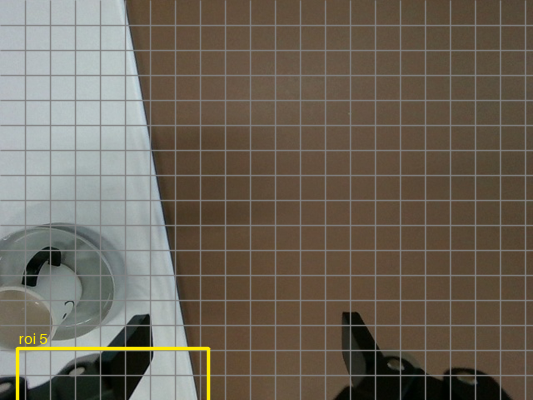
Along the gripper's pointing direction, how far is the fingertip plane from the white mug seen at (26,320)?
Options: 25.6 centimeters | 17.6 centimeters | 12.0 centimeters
25.6 centimeters
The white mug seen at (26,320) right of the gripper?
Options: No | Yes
No
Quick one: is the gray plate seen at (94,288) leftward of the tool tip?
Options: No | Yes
Yes
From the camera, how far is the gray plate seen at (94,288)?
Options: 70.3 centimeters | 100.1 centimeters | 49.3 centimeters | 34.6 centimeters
49.3 centimeters
